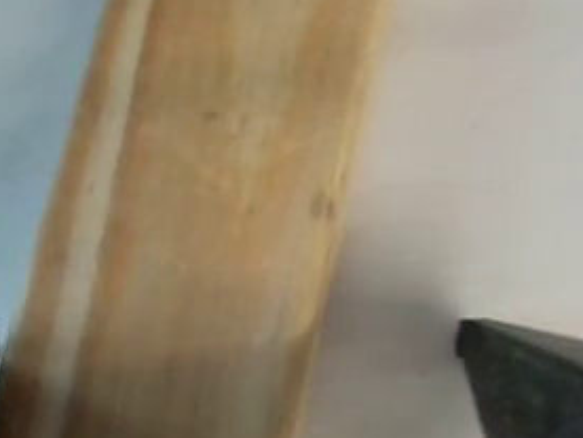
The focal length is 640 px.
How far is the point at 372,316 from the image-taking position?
100 mm

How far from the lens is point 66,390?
82 mm

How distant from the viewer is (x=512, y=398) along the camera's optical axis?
8.0 cm

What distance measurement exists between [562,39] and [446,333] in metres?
0.052

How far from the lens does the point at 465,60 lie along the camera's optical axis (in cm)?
11.2

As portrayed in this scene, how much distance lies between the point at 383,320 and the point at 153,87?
0.161 ft

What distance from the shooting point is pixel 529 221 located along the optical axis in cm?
10.4

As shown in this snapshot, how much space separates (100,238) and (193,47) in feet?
0.101

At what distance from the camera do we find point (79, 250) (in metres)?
0.088

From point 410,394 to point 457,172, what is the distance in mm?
36

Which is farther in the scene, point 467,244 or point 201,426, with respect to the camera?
point 467,244

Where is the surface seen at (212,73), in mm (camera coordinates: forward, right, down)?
(94, -11, -21)

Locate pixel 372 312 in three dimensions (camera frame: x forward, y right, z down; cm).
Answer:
(10.1, 1.3, 1.5)

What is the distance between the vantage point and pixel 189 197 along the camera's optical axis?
89 millimetres

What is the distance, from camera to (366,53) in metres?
0.093

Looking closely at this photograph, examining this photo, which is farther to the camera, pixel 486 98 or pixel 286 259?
pixel 486 98
